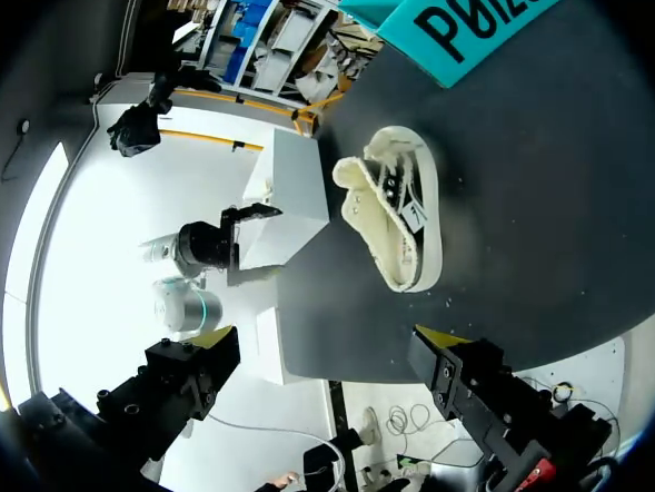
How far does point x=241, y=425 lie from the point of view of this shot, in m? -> It's 1.190 m away.
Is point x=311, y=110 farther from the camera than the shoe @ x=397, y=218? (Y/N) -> Y
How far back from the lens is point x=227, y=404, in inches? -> 47.8 in or so.
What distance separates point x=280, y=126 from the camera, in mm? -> I'd say 2143 mm.
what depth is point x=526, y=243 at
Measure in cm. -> About 18.7 cm from the camera.
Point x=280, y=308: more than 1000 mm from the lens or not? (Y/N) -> N
